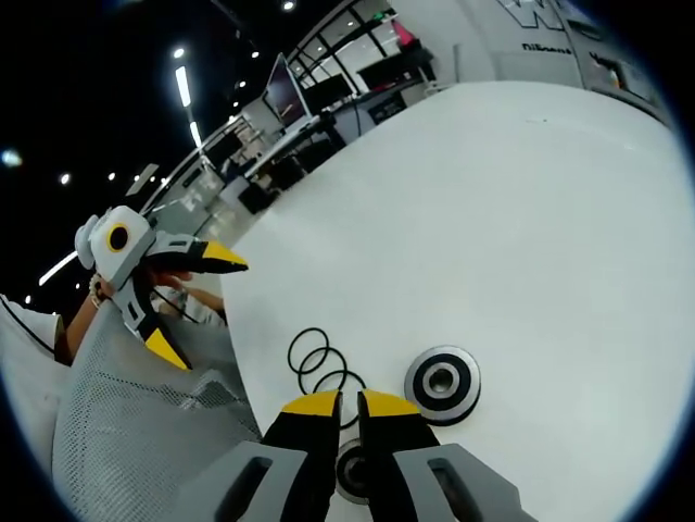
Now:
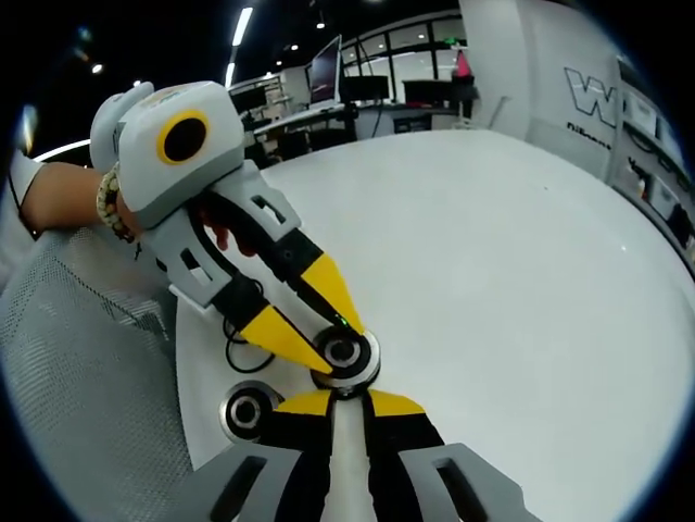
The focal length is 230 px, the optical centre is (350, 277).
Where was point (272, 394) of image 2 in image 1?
hidden
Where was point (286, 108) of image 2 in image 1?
[263, 142]
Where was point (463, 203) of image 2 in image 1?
[480, 167]
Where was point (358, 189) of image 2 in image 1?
[373, 192]
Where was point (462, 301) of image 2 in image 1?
[526, 271]
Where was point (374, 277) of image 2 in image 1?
[432, 279]
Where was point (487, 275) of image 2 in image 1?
[537, 234]
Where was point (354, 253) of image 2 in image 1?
[401, 261]
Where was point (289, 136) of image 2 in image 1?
[278, 166]
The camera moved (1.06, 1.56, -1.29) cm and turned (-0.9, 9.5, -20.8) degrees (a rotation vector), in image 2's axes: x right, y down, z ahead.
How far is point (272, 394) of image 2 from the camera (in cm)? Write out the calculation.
In image 1: hidden, so can't triangulate
Estimated depth ≈ 10.9 cm
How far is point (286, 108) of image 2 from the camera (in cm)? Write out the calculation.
In image 1: (263, 142)
Lens distortion: too large to triangulate
Estimated depth ≈ 325.1 cm
